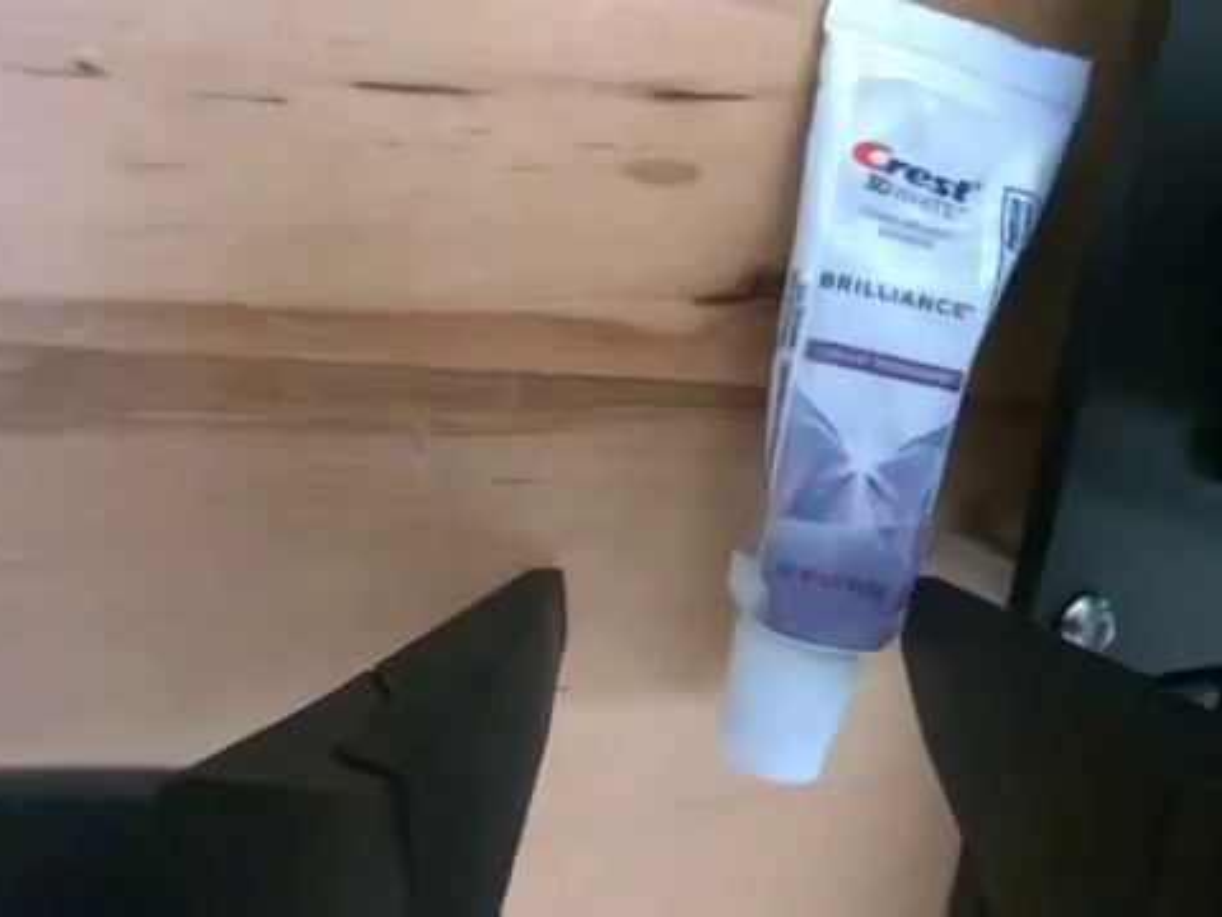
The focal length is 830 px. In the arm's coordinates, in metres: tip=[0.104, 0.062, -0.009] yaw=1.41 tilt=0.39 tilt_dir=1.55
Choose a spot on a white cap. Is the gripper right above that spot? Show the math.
White cap: pixel (790, 686)
Where the gripper would land: (746, 607)
Error right in the image ≈ 0.004 m
Error up in the image ≈ -0.010 m
Image right, in the arm's axes = (cos(yaw), sin(yaw)) = (cos(1.41), sin(1.41)) = (0.160, 0.987)
Image up, in the arm's axes = (-sin(yaw), cos(yaw)) = (-0.987, 0.160)
Move = error right × image right + error up × image up = 0.004 × (0.160, 0.987) + (-0.010) × (-0.987, 0.160) = (0.011, 0.002) m
New position = tip + move = (0.104, 0.062) + (0.011, 0.002) = (0.115, 0.064) m
Distance to move = √(0.011² + 0.002²) = 0.011 m
Lined up (within 0.02 m)? 0.011 < 0.02, so yes
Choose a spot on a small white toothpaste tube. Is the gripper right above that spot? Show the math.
Small white toothpaste tube: pixel (948, 103)
Where the gripper would land: (746, 607)
Error right in the image ≈ 0.027 m
Error up in the image ≈ 0.063 m
Image right, in the arm's axes = (cos(yaw), sin(yaw)) = (cos(1.41), sin(1.41)) = (0.160, 0.987)
Image up, in the arm's axes = (-sin(yaw), cos(yaw)) = (-0.987, 0.160)
Move = error right × image right + error up × image up = 0.027 × (0.160, 0.987) + 0.063 × (-0.987, 0.160) = (-0.058, 0.037) m
New position = tip + move = (0.104, 0.062) + (-0.058, 0.037) = (0.046, 0.099) m
Distance to move = √((-0.058)² + 0.037²) = 0.069 m
Lined up (within 0.02 m)? 0.069 ≥ 0.02, so no
